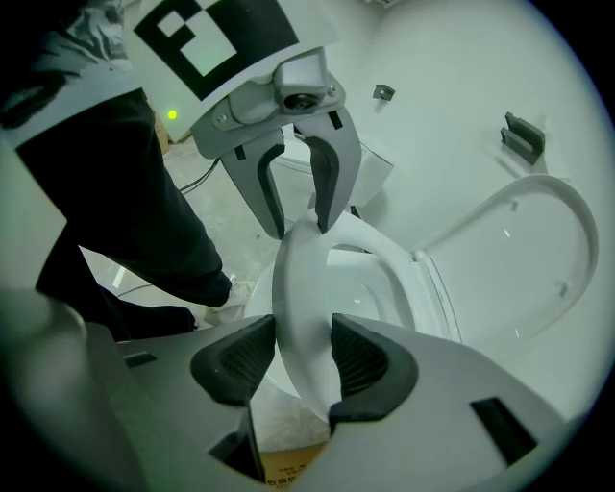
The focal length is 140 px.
How much distance separates the camera from the surface at column 304, row 167? Roughly is fine.
=> About 67 cm
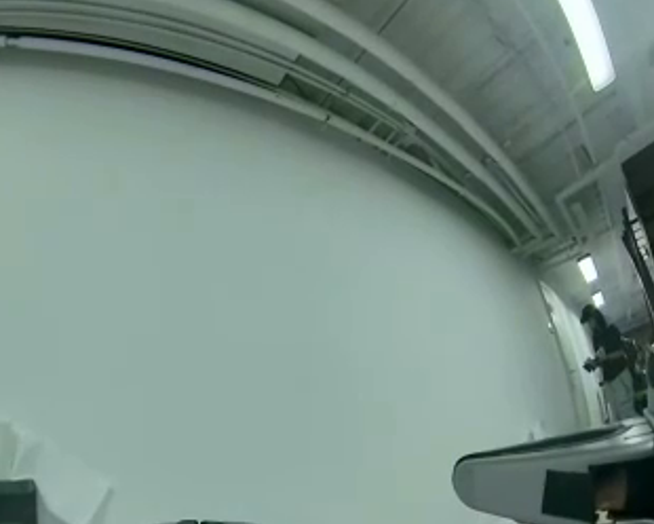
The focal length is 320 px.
How much distance separates the camera from the surface at column 13, row 387? Roughly is fine.
=> About 34 cm
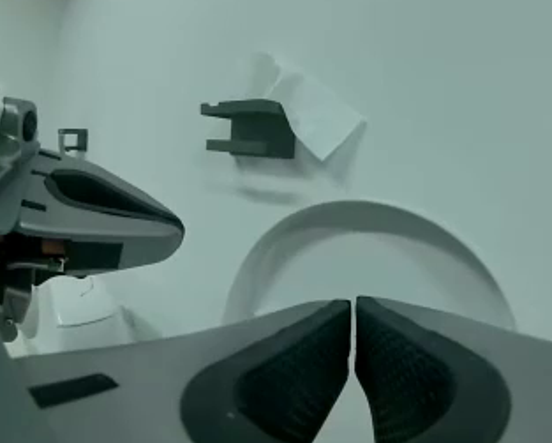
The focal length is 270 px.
How much distance separates the camera from the surface at column 263, row 30? Roughly is fine.
=> About 49 cm
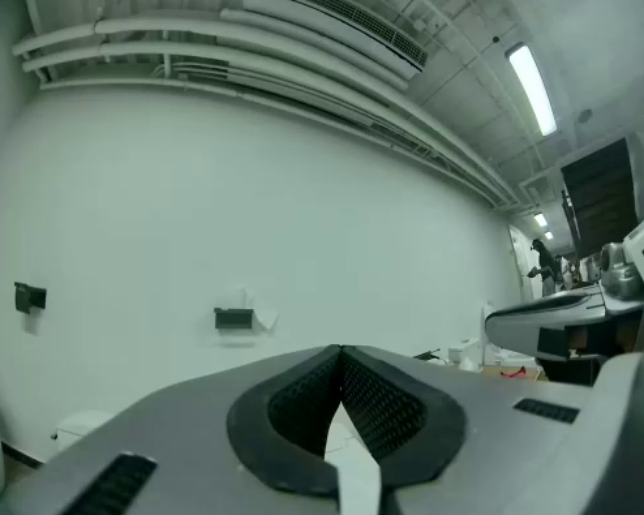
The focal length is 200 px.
How much distance separates the camera from the surface at column 434, row 91? Roughly is fine.
=> About 129 cm
